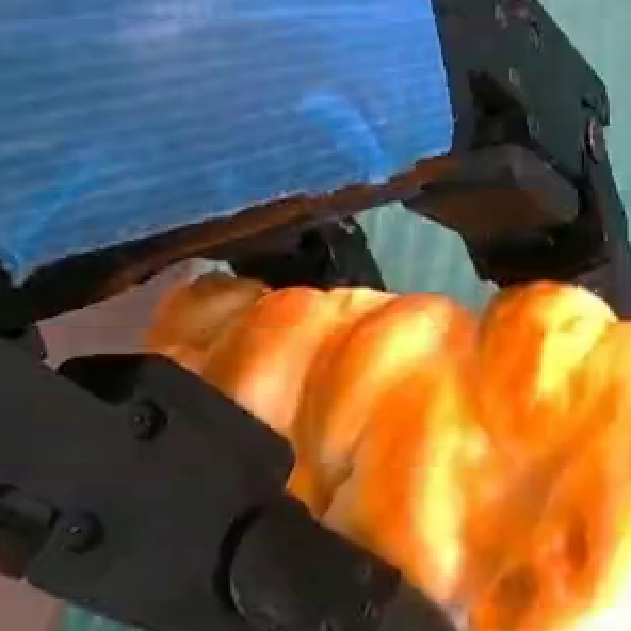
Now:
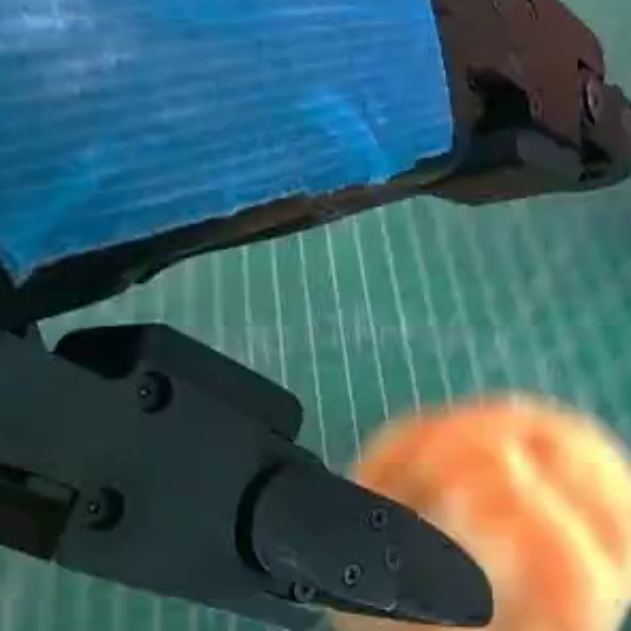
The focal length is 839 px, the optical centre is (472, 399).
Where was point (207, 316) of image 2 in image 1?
hidden
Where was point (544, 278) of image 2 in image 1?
out of view
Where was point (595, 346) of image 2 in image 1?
out of view
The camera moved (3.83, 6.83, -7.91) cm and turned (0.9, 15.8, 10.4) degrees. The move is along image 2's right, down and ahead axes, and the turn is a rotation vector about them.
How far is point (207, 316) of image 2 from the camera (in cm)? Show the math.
Same point in image 1: hidden, so can't triangulate
Depth ~ 26.9 cm
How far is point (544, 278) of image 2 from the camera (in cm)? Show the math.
Same point in image 1: out of view, so can't triangulate
Depth ~ 27.6 cm
